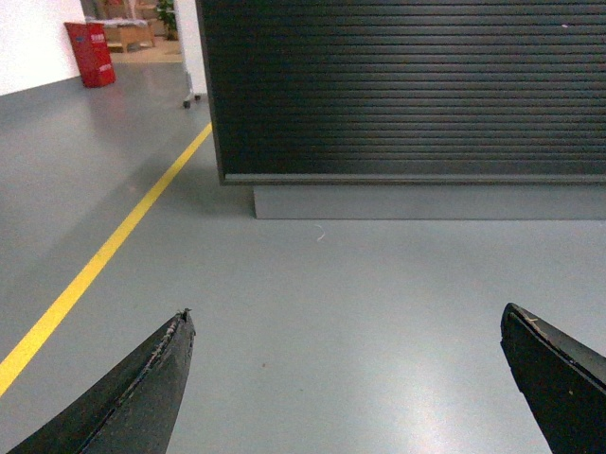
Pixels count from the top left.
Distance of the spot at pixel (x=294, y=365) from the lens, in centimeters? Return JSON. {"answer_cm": 78}
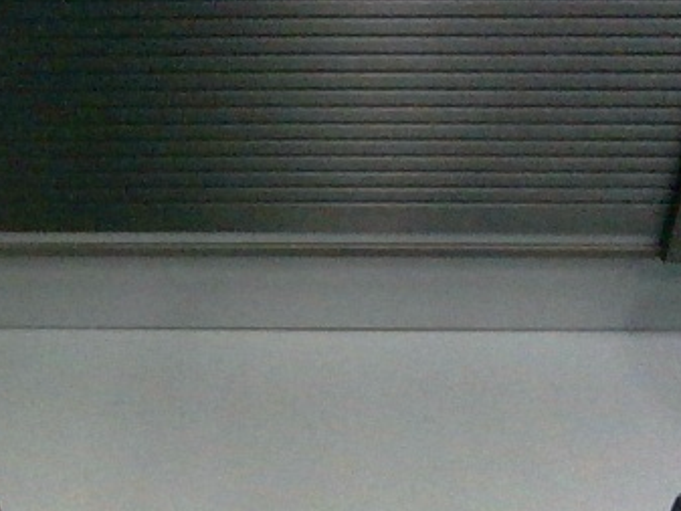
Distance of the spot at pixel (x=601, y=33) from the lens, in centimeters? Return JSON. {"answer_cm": 109}
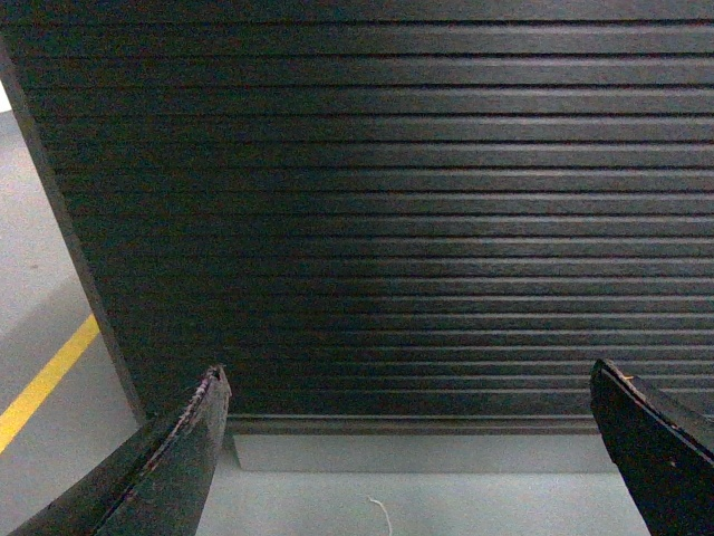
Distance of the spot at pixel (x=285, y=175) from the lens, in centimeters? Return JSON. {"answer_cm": 40}
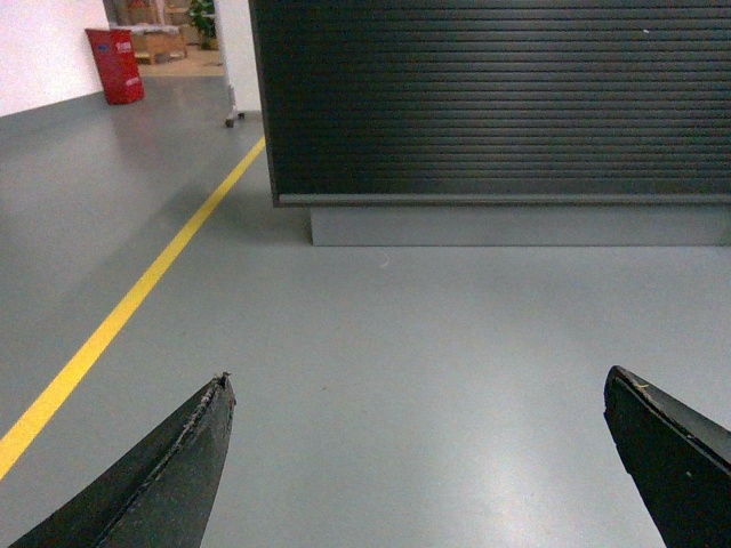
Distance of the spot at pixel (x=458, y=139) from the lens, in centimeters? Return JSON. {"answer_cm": 118}
